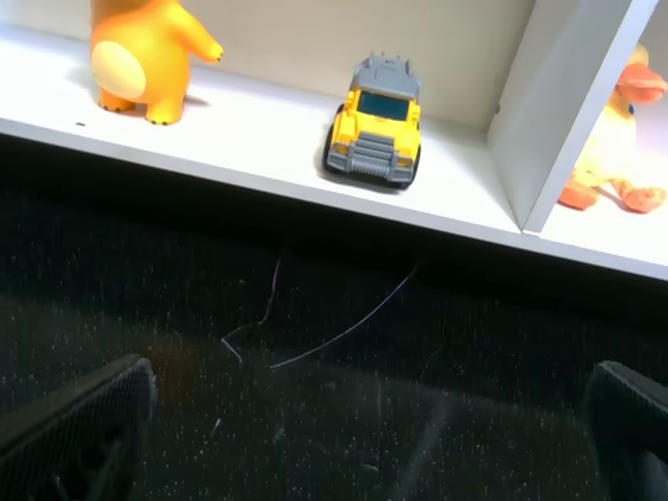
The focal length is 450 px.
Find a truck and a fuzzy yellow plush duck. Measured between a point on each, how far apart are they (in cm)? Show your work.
Truck: at (372, 145), depth: about 27.0 cm
Fuzzy yellow plush duck: at (610, 148), depth: about 33.5 cm
Difference across the image: about 18.3 cm
Depth difference = 33.5 - 27.0 = 6.5 cm
Distance = sqrt(difference across the image^2 + depth difference^2) = sqrt(18.3^2 + 6.5^2) = 19.4 cm
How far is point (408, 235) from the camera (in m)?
0.434
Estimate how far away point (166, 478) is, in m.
0.216
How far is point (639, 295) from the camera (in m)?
0.420
